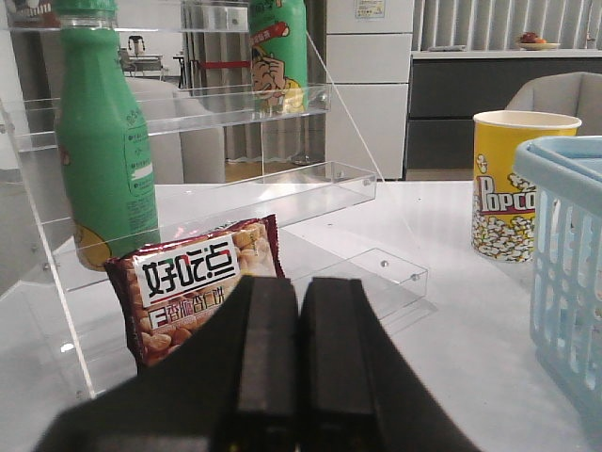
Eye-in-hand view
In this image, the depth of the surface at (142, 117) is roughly 14.1 inches.
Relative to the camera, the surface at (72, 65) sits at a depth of 12.8 inches.
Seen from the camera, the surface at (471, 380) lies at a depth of 15.4 inches.
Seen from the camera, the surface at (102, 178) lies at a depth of 13.5 inches.
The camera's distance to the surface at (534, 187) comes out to 21.7 inches.
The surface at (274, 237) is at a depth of 16.0 inches.
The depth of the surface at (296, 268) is 23.2 inches.
